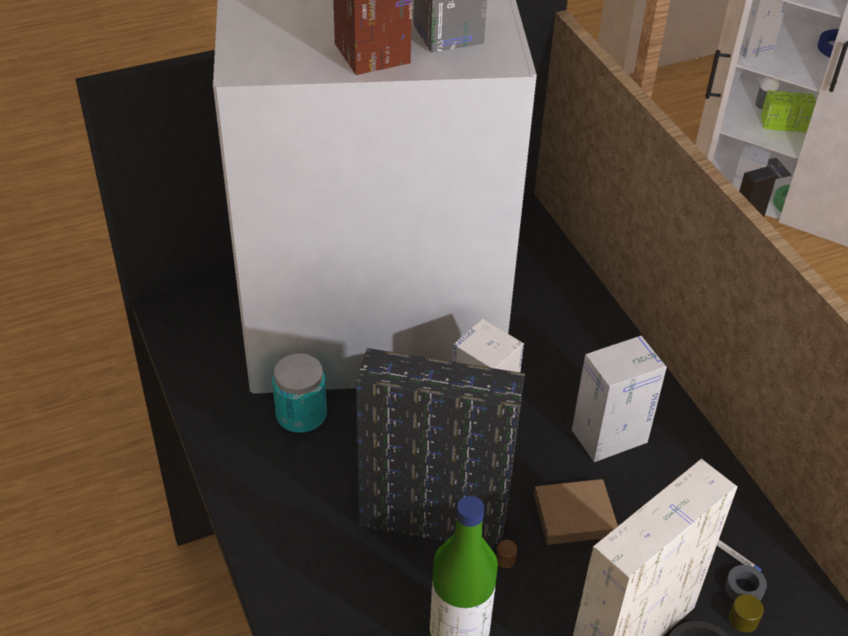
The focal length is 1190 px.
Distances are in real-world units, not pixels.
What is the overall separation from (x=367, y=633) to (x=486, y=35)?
31.04 inches

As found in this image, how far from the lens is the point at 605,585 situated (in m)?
1.35

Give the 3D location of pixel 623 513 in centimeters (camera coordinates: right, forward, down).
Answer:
(28.4, 169.2, 27.8)

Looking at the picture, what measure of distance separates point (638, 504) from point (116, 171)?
2.994 ft

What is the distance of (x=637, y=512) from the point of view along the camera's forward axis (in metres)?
1.36

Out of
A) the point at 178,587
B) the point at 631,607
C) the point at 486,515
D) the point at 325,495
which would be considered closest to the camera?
the point at 631,607

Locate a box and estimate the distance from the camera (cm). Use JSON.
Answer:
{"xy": [575, 511], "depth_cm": 166.6}

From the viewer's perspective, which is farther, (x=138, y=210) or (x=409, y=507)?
(x=138, y=210)

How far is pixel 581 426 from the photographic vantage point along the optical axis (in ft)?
5.77

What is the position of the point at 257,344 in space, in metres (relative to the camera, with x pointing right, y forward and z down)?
(-0.245, 1.756, 0.040)

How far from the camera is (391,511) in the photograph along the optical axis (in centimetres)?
162.5

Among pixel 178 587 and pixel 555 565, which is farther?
pixel 178 587

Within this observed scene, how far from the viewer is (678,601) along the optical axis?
1.51 m

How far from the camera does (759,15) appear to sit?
116.34 inches

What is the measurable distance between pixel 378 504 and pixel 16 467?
4.229ft

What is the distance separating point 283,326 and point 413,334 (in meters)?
0.19

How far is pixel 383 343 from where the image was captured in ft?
5.83

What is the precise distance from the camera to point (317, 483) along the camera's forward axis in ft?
5.63
